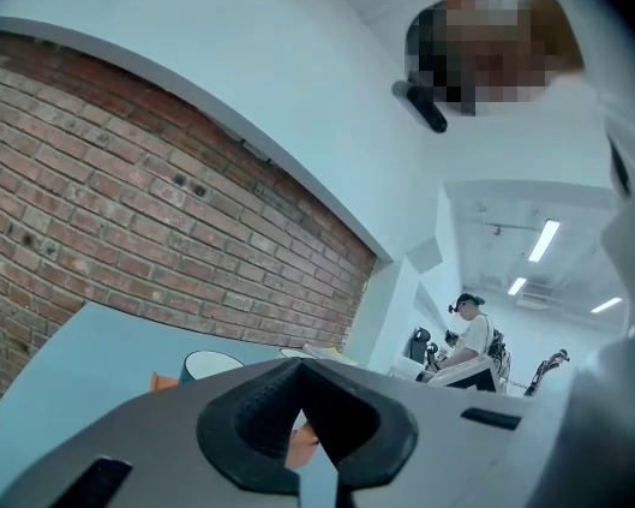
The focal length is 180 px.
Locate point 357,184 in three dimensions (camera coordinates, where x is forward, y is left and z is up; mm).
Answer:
(779, -176, 306)

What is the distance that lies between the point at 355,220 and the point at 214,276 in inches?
24.55

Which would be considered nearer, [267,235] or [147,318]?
[147,318]

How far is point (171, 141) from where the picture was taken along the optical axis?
39.9 cm

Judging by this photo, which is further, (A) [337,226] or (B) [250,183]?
(A) [337,226]

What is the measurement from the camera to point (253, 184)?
23.72 inches

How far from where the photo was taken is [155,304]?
1.307 ft

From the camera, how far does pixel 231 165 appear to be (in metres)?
0.540

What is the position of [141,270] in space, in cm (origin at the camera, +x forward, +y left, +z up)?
(37.1, 49.5, -3.7)

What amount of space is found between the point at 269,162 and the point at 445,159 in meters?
1.382

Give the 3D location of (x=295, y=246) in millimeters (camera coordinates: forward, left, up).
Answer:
(747, 89, 31)

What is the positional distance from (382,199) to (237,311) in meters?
0.868

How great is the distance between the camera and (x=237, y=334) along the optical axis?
586mm

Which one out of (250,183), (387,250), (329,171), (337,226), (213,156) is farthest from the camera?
(387,250)

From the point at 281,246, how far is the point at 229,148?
0.404 meters

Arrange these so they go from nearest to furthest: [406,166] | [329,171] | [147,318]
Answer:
1. [147,318]
2. [329,171]
3. [406,166]

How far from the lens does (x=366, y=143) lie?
2.684 feet

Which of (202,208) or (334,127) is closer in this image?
(202,208)

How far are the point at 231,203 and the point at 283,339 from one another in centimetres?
59.5

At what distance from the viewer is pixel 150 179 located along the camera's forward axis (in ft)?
1.232

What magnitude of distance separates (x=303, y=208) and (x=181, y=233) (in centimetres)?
47.5

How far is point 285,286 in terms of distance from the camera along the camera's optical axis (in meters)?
0.723

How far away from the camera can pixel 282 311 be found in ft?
2.370
